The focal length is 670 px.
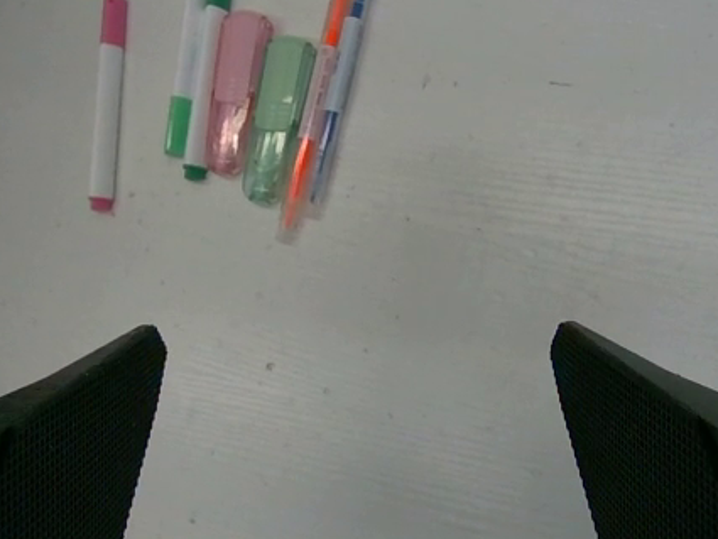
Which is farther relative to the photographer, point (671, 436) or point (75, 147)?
point (75, 147)

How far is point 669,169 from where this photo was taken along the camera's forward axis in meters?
0.29

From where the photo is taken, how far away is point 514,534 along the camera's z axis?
0.974ft

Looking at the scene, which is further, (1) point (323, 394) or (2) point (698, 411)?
(1) point (323, 394)

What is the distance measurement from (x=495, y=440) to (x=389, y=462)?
51 mm

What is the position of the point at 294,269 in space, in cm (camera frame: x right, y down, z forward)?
(-3.2, 0.0, 33.3)

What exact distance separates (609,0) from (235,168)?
0.20m

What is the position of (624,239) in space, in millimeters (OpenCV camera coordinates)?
(117, -13, 291)

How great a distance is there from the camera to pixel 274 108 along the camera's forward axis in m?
0.33

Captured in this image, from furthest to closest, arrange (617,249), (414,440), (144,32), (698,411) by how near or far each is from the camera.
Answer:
(144,32) > (414,440) > (617,249) > (698,411)

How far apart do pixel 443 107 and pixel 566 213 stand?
77 mm

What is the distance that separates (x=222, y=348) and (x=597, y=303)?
7.21 inches

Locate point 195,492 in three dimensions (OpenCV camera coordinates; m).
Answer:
(-0.083, 0.113, 0.341)

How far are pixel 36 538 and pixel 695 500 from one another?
9.0 centimetres

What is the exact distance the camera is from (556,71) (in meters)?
0.30

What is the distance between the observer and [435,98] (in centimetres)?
31.8

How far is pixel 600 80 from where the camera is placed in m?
0.30

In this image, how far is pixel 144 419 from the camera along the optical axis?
0.454ft

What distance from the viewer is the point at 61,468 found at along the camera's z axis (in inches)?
3.98

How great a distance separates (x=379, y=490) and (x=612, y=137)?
0.19 meters

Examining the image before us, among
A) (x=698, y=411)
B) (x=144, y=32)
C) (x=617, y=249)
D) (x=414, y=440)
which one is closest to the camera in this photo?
(x=698, y=411)

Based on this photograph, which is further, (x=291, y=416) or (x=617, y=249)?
(x=291, y=416)

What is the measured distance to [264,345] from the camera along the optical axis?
0.34m
